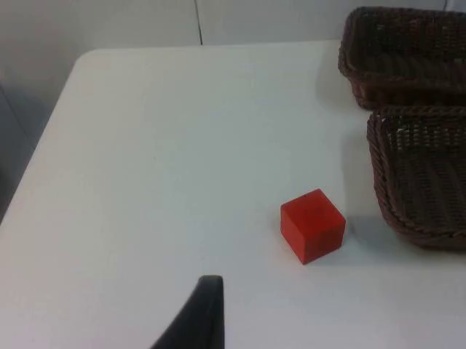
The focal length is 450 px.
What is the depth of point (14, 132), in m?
0.932
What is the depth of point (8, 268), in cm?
48.9
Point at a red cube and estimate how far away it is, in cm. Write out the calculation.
Location: (311, 222)
Edges: (298, 197), (326, 253)
Size in the image = √((326 - 298)² + (253 - 197)²) = 63 px
Actual size ≈ 6.6 cm
Distance from the camera = focal length × actual size / size in the image = 450 × 6.6 / 63 = 47.1 cm
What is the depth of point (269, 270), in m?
0.469
